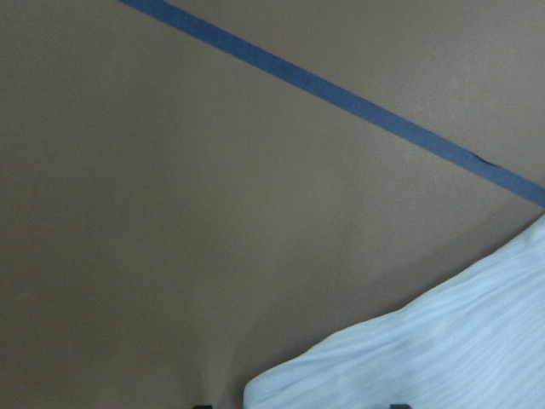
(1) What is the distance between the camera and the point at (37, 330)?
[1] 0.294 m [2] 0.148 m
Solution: 2
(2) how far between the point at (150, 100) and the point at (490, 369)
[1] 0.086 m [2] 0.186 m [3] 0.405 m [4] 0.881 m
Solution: 2
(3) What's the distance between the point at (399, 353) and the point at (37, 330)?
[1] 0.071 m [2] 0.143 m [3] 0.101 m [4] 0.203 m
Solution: 2
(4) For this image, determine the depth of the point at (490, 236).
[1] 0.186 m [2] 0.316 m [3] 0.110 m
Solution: 1
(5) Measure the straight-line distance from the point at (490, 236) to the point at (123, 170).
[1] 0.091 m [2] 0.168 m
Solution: 2
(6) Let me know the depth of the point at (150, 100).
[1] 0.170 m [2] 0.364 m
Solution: 1
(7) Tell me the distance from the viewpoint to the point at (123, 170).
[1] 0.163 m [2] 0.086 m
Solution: 1
